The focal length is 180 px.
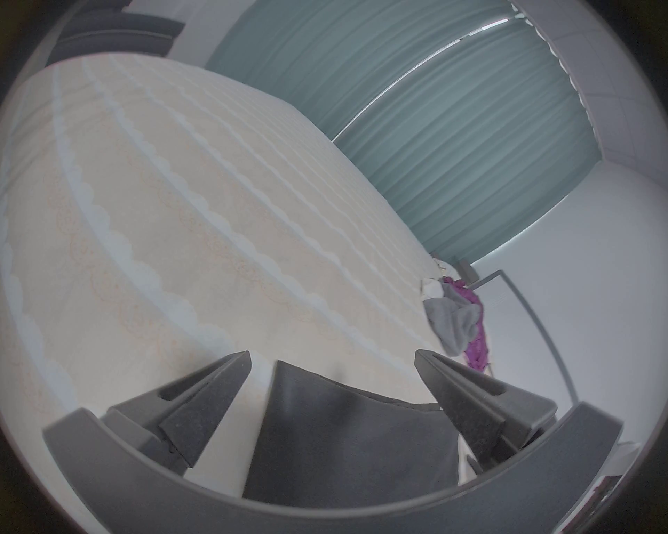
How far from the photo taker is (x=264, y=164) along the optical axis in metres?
0.24

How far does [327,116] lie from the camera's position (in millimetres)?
1145

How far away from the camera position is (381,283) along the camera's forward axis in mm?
300

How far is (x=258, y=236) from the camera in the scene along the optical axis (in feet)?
0.52

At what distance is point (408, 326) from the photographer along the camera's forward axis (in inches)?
11.44

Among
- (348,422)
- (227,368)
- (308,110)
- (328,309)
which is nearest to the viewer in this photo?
(227,368)

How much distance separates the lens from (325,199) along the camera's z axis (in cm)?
33.0

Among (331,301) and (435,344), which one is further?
(435,344)

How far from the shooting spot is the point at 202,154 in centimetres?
15.4

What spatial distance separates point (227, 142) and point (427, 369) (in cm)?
32.2

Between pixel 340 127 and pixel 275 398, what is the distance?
159.6cm

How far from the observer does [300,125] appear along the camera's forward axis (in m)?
0.64

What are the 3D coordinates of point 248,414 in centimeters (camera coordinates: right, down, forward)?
(-4.8, 8.3, 7.8)

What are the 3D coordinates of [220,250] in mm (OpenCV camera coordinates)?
(-85, -13, 124)

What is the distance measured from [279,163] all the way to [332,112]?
4.344 ft

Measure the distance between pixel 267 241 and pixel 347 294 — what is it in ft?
0.36

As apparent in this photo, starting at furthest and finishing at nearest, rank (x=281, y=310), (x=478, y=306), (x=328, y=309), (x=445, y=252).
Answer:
(x=445, y=252) → (x=478, y=306) → (x=328, y=309) → (x=281, y=310)

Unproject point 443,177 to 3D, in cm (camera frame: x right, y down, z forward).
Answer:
(88.3, -72.3, 121.1)

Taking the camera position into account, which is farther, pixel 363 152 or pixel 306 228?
pixel 363 152

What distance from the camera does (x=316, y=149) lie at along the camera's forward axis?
1.774 feet

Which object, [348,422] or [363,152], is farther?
[363,152]

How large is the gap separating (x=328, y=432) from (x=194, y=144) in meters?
0.30

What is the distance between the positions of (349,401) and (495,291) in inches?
63.67
